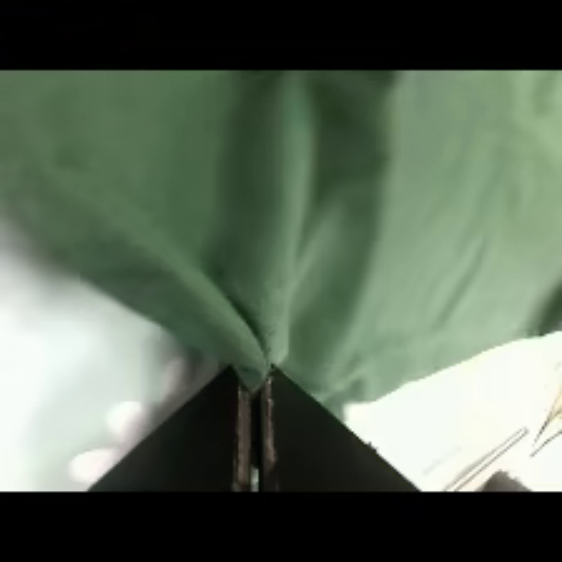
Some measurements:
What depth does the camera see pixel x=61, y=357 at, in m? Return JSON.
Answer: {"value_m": 0.170}
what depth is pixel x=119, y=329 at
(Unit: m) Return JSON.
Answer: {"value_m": 0.181}
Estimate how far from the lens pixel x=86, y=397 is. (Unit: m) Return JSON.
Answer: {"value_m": 0.184}
